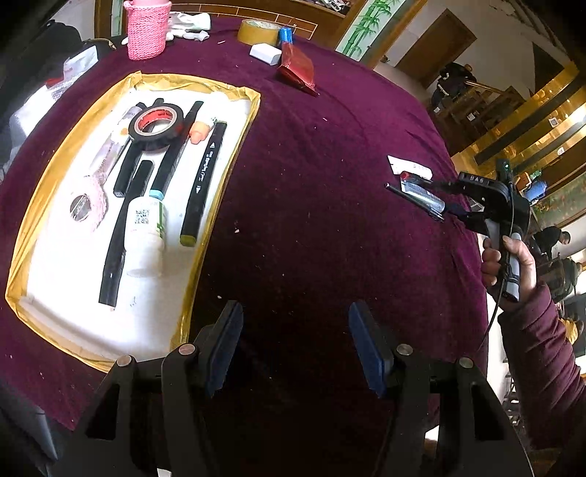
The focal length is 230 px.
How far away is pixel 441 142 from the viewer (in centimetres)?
48.4

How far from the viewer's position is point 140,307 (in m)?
0.142

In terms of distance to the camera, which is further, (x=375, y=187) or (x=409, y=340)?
(x=375, y=187)

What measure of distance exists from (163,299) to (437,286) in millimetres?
339

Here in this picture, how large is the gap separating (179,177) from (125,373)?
0.588ft

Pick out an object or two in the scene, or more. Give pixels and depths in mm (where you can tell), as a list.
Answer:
- thin black pen (410,199): 312 mm
- gold-edged white tray (223,172)
- white bottle (145,235): 133 mm
- red packet (299,69): 300 mm
- black tape roll (157,126): 193 mm

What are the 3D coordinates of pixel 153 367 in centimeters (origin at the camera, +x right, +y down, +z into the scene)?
(-5.5, 4.6, 6.6)

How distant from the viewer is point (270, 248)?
208 millimetres

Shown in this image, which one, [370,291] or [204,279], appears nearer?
[204,279]

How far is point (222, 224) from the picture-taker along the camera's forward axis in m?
0.198

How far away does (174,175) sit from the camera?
0.608 feet

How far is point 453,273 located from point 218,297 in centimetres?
35.4

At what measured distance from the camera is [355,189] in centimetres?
27.7

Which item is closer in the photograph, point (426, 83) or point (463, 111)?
point (463, 111)

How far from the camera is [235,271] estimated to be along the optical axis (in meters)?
0.189

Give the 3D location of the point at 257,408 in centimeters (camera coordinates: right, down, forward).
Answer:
(-3.1, 13.5, 15.4)

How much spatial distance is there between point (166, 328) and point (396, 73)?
470.4cm

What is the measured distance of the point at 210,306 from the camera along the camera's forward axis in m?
0.172
